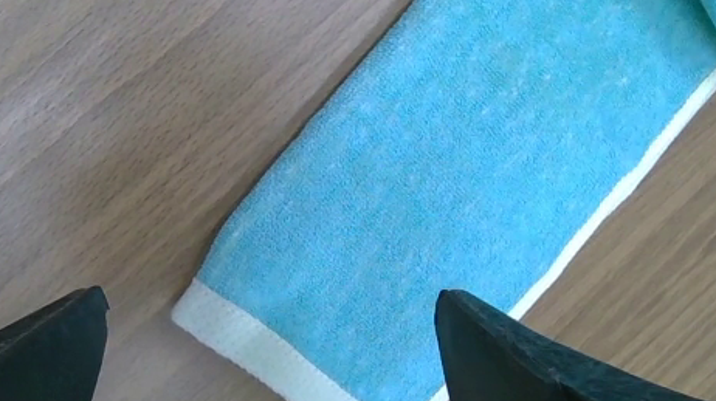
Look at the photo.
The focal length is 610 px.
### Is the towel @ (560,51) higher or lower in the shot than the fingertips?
Higher

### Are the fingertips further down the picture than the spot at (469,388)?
No

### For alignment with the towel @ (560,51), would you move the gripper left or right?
Right

